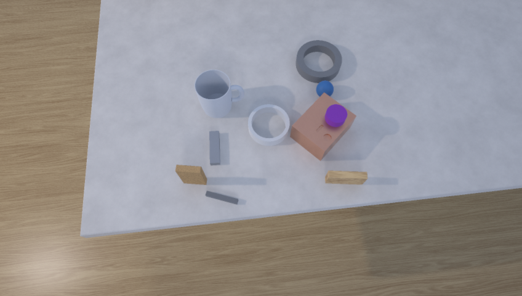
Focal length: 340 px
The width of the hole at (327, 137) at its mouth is 17 millimeters.
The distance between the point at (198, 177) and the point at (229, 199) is 78 millimeters.
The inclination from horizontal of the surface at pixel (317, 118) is 0°.
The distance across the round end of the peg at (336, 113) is 43 millimeters.
